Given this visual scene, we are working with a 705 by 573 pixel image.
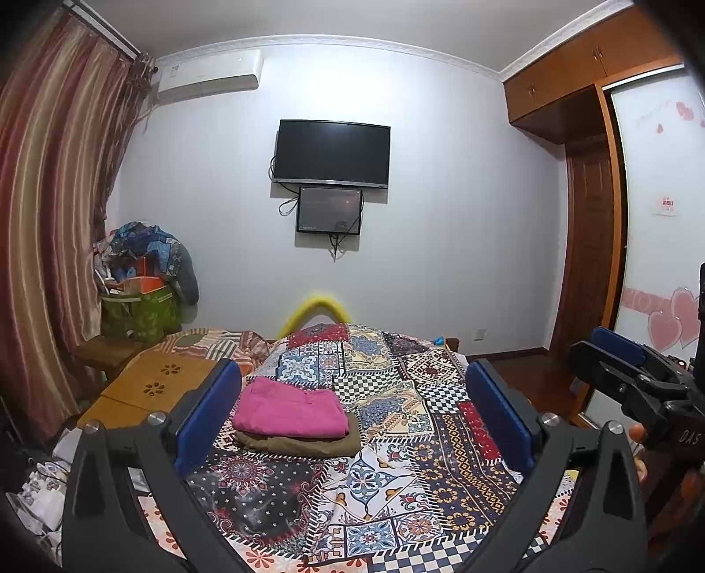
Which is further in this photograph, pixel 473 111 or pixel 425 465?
pixel 473 111

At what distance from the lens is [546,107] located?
1.256 meters

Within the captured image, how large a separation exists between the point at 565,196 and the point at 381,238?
1.843 metres

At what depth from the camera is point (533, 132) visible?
173.4 centimetres

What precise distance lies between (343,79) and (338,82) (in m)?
0.051

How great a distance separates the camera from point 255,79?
138.9cm

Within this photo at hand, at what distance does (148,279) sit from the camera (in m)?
1.295

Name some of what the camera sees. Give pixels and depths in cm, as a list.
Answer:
- wooden tray (146, 388): 62.5 cm
- TV (331, 153): 157.1 cm
- small screen (329, 210): 163.8 cm
- air conditioner (208, 75): 128.0 cm
- patchwork quilt (383, 467): 42.9 cm

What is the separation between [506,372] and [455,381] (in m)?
1.525

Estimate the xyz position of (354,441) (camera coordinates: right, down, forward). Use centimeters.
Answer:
(0.1, 33.3, 50.6)

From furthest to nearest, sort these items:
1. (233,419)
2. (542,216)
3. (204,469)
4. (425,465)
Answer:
(542,216)
(233,419)
(425,465)
(204,469)

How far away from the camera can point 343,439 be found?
0.510 m

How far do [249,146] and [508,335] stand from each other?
254.1cm

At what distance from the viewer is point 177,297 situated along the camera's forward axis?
160.4cm

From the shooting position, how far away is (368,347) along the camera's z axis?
0.986 metres

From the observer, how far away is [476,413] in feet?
1.894

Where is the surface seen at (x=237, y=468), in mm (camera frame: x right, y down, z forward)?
(-199, 317, 354)
